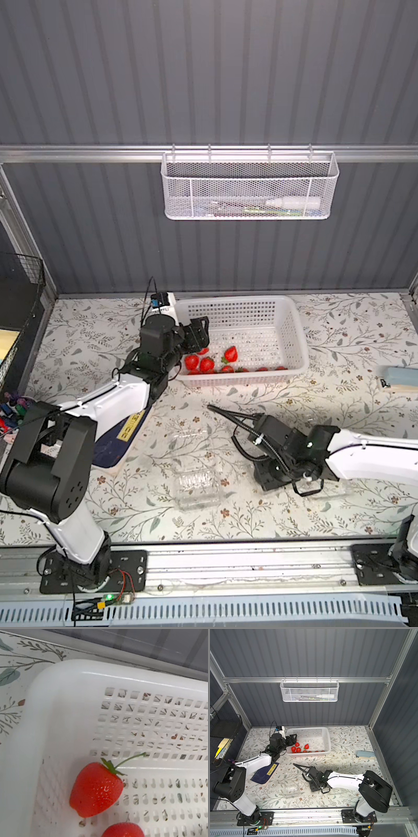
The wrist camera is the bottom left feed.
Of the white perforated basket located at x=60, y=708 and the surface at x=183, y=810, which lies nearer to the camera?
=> The white perforated basket located at x=60, y=708.
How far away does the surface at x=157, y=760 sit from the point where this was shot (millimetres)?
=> ~306 mm.
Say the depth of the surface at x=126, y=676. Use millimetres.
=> ~228 mm.
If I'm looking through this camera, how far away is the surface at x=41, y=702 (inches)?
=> ~8.2 in.
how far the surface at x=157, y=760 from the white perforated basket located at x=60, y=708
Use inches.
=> ~5.0 in.
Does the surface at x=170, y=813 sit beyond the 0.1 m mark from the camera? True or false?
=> True.
